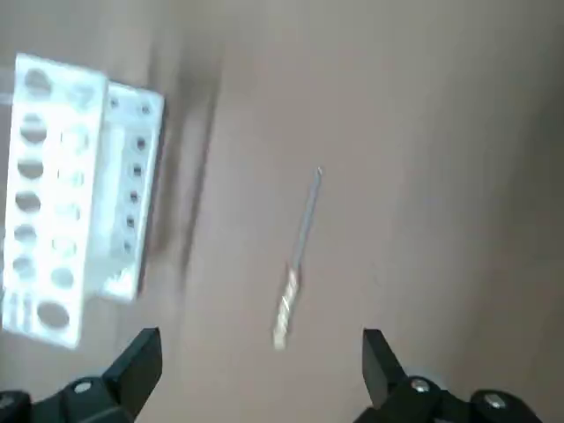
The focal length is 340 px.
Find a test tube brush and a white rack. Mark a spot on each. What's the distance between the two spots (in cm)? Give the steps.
Test tube brush: pixel (297, 259), depth ≈ 34.8 cm
White rack: pixel (70, 189), depth ≈ 26.2 cm
Difference across the image ≈ 19.0 cm
Depth difference = 34.8 - 26.2 = 8.6 cm
Total distance = √(difference across the image² + depth difference²) = √(19.0² + 8.6²) = 20.9 cm
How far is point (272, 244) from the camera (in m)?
0.349
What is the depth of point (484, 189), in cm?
31.6
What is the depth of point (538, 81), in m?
0.295
